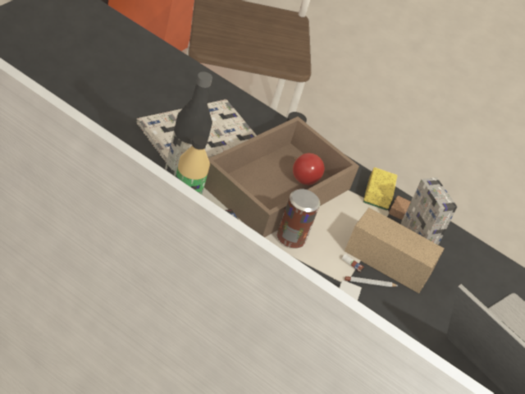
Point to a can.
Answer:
(298, 218)

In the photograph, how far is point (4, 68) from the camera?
5.507ft

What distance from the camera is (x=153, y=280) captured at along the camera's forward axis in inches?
67.30

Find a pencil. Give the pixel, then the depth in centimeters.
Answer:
(369,281), 211.4 centimeters

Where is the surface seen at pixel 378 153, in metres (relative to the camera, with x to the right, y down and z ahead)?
(0.469, -0.174, 4.018)

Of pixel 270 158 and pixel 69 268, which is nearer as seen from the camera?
pixel 69 268

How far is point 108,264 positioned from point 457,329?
0.72 meters

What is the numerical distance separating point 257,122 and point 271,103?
1.63 m

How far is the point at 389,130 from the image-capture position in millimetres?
4148

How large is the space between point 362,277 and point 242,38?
163.1cm

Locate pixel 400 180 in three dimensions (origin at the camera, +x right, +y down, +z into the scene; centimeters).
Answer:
(54.6, -6.3, 392.5)

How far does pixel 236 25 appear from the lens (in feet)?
11.85

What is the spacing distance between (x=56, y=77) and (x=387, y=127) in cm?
205.1

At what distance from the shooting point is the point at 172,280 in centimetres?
167.9

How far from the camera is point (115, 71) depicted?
8.039 feet

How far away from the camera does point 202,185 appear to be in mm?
2082

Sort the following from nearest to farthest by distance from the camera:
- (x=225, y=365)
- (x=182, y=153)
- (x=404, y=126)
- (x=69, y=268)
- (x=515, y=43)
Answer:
(x=225, y=365) < (x=69, y=268) < (x=182, y=153) < (x=404, y=126) < (x=515, y=43)

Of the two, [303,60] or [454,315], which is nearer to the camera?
[454,315]

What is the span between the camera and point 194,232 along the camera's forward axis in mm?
1589
